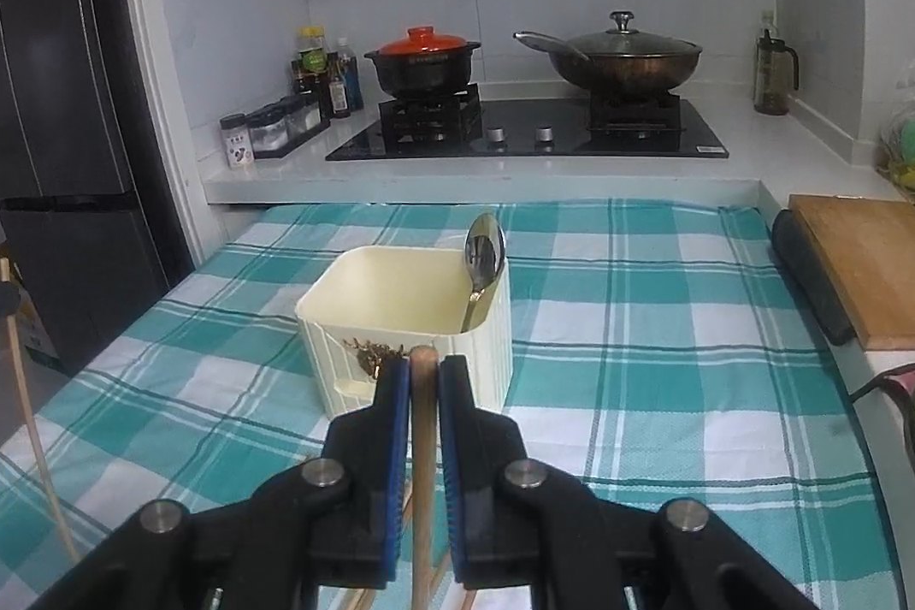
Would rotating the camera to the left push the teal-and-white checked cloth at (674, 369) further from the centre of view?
yes
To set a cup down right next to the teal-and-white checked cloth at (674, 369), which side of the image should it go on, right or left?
right
